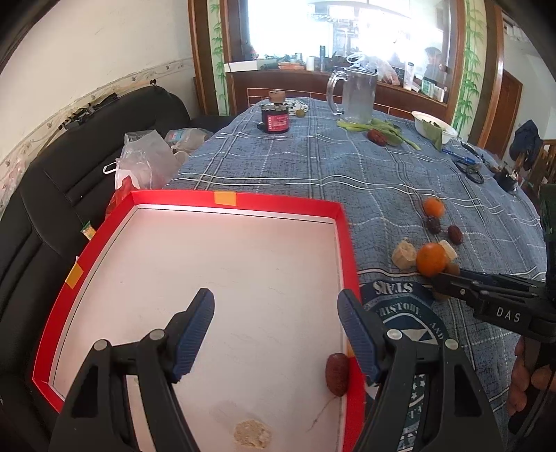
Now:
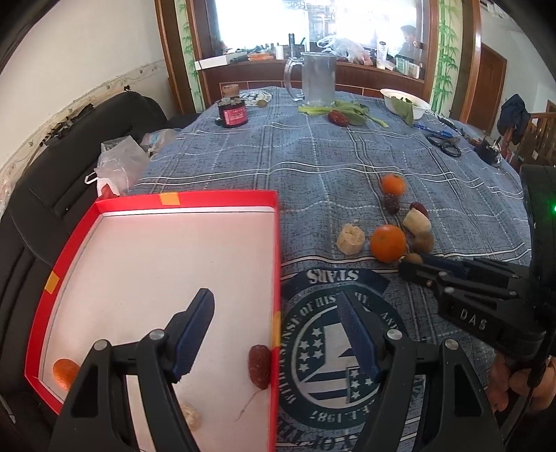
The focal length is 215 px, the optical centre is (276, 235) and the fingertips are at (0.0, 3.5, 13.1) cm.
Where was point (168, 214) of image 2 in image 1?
[220, 213]
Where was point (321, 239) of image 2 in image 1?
[381, 253]
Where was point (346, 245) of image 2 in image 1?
[402, 261]
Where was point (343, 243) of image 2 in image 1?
[400, 259]
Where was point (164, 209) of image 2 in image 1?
[216, 208]
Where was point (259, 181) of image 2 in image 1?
[314, 191]
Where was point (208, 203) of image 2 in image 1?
[268, 208]
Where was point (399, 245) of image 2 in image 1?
[440, 261]
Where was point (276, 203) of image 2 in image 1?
[342, 215]
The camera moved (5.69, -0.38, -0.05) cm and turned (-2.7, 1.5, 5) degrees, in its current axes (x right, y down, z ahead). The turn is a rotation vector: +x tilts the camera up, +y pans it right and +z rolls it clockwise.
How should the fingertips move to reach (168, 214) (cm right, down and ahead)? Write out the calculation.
Match in image 1: (220, 213)
Lens distortion: too large to triangulate
Depth by eye ≈ 23.1 cm
Right of the camera ≈ -12.7 cm
Down from the camera ≈ -2.5 cm
Offset = (right, down, depth) - fingertips = (-12.7, -2.5, 23.1) - (0.0, 3.5, 13.1) = (-12.7, -6.0, 10.0) cm
Between the fingers? no
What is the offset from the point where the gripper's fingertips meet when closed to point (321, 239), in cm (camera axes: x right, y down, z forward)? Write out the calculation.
Match in image 1: (381, 253)
Lens distortion: too large to triangulate
Depth by eye ≈ 19.7 cm
Right of the camera = (x - centre x) · depth / focal length = (321 - 276) · 19.7 / 215 = 4.1 cm
Down from the camera = (y - centre y) · depth / focal length = (239 - 235) · 19.7 / 215 = 0.4 cm
Offset = (right, down, depth) - fingertips = (4.1, 0.4, 19.7) - (0.0, 3.5, 13.1) = (4.1, -3.1, 6.6) cm
Between the fingers? no
